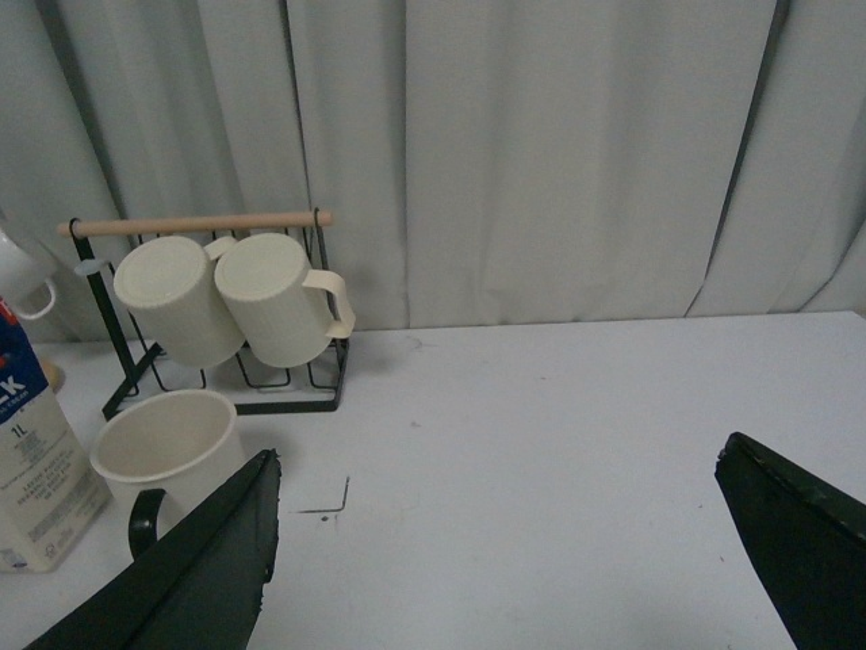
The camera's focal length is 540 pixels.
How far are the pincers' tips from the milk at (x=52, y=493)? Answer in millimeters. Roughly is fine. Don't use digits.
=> Three hundred seventy-four millimetres
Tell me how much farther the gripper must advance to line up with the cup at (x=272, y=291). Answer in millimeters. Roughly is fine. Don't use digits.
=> Three hundred four millimetres
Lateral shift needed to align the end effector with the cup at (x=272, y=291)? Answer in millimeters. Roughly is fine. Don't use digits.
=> Left: one hundred thirty-five millimetres
